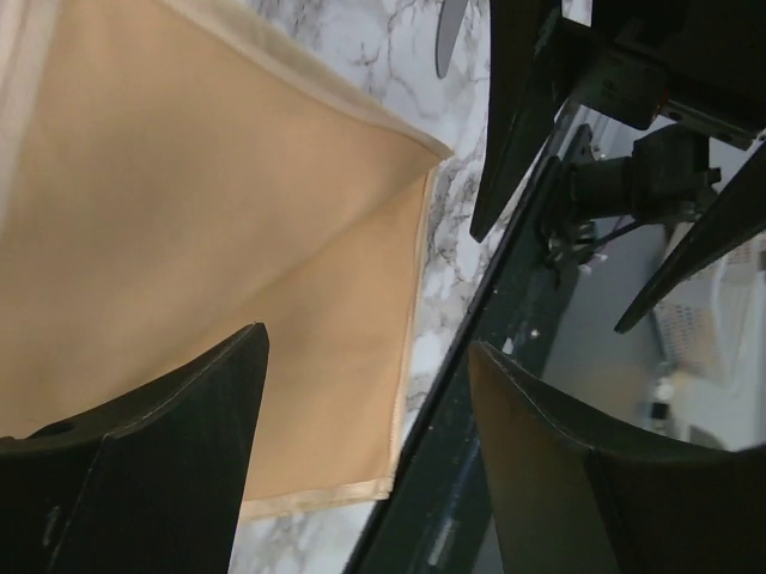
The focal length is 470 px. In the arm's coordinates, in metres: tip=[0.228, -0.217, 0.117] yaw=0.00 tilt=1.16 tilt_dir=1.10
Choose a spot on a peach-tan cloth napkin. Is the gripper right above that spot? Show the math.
Peach-tan cloth napkin: at (200, 185)
Spot straight below the gripper: (217, 345)
Gap right in the image: about -0.012 m
Gap up in the image: about 0.072 m
Image right, in the arm's axes = (cos(yaw), sin(yaw)) = (cos(0.00), sin(0.00)) = (1.000, 0.000)
Image up, in the arm's axes = (-sin(yaw), cos(yaw)) = (0.000, 1.000)
Move = gap right * image right + gap up * image up = -0.012 * (1.000, 0.000) + 0.072 * (0.000, 1.000) = (-0.012, 0.072) m
Target = tip + move = (0.228, -0.217) + (-0.012, 0.072) = (0.216, -0.145) m
Length of the move = sqrt((-0.012)^2 + 0.072^2) = 0.073 m
Lined up (within 0.02 m)? 0.073 >= 0.02, so no
